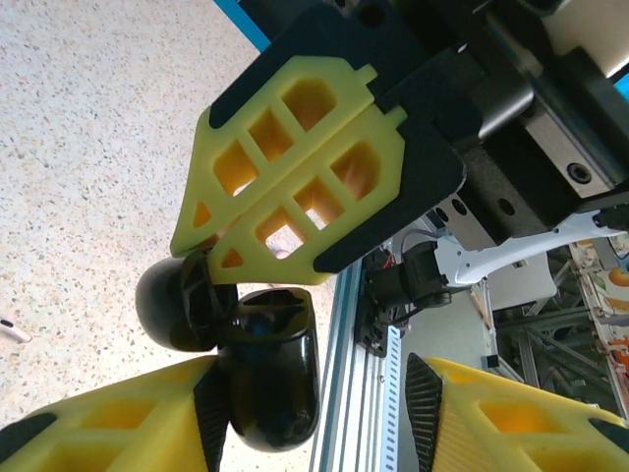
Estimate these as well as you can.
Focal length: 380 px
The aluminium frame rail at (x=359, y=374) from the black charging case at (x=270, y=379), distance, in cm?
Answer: Around 47.6 cm, point to point.
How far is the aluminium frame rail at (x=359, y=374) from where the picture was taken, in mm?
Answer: Around 518 mm.
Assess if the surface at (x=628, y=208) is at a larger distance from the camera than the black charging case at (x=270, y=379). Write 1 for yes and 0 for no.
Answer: 1
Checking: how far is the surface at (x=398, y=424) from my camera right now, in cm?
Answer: 54.8 cm from the camera.
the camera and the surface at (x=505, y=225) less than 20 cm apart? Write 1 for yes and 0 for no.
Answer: 1
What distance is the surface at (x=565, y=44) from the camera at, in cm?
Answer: That's 8.2 cm.
